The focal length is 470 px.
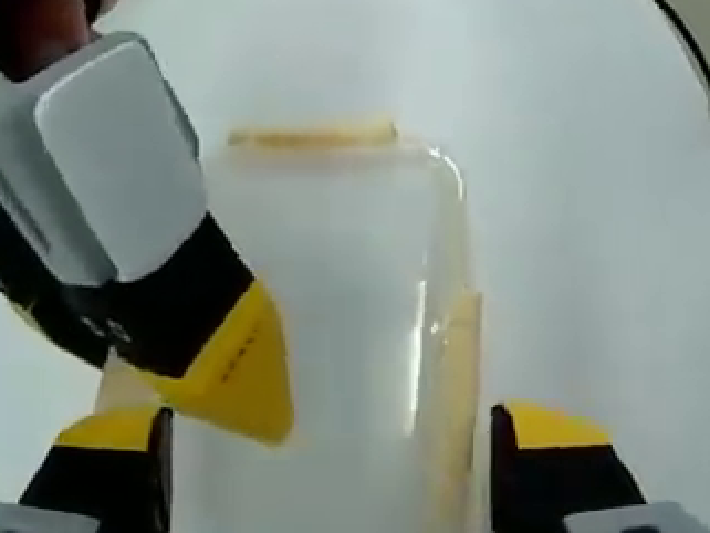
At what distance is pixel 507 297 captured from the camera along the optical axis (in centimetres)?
20.3

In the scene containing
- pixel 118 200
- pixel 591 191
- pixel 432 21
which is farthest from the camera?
pixel 432 21

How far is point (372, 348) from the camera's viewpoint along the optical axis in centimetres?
20.9

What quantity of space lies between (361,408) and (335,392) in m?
0.01

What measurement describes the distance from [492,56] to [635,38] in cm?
10.2

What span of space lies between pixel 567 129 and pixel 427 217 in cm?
9.2

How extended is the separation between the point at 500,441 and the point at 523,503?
0.02m

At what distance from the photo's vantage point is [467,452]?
18.2 centimetres

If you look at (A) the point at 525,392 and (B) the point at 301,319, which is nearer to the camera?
(A) the point at 525,392

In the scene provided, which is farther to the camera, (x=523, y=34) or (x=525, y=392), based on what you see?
(x=523, y=34)

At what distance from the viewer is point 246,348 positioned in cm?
8.2

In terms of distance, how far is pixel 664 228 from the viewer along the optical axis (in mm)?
194

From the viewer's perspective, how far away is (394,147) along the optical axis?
24.6cm

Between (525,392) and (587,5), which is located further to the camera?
(587,5)

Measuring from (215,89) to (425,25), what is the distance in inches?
5.96

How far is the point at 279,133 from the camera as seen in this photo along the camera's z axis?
0.874 ft

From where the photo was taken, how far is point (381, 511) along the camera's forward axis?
0.18 m

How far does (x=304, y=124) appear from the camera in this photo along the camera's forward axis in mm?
267

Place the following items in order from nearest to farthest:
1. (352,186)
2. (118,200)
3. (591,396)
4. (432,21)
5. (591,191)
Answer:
(118,200), (591,396), (591,191), (352,186), (432,21)

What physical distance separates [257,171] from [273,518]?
0.610 ft

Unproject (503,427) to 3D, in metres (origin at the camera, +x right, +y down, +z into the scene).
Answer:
(0.033, 0.038, 0.099)

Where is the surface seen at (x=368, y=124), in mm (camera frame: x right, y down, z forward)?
(7, -79, 255)

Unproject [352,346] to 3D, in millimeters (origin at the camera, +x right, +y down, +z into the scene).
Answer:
(-1, 36, 211)
